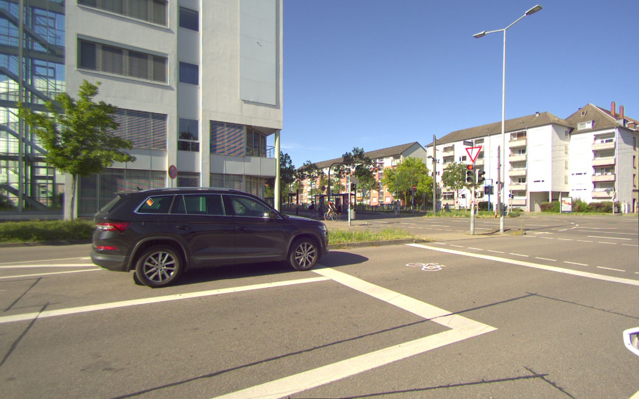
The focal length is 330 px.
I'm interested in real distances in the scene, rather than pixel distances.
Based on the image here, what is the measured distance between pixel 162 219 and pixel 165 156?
1745cm

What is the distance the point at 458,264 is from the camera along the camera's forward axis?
7.65 metres

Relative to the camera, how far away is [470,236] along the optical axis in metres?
13.5

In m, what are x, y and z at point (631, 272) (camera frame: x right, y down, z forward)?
(6.68, 1.46, 7.06)

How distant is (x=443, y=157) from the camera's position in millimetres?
76967

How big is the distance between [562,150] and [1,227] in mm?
73980

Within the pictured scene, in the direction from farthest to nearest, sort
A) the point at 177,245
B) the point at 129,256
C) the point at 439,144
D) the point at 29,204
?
the point at 439,144 > the point at 29,204 > the point at 177,245 > the point at 129,256

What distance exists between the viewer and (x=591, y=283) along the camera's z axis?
6.14 meters

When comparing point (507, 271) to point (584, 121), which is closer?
point (507, 271)

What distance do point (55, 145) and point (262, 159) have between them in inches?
483

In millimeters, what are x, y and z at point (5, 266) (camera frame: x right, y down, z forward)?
(-6515, 1269, 6738)

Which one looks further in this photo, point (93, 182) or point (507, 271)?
point (93, 182)

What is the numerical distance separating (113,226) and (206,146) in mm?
18144

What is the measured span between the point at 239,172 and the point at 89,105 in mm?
10018

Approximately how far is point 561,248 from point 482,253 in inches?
128

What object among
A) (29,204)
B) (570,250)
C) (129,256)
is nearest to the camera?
(129,256)

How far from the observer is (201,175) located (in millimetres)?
22143

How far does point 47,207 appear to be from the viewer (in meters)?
21.5

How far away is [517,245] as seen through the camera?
1089 centimetres

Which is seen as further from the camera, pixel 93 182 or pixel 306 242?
pixel 93 182

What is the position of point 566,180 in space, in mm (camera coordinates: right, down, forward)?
(45296, -3822, 60659)

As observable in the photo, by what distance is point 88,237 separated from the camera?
12.4m

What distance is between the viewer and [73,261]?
738 centimetres
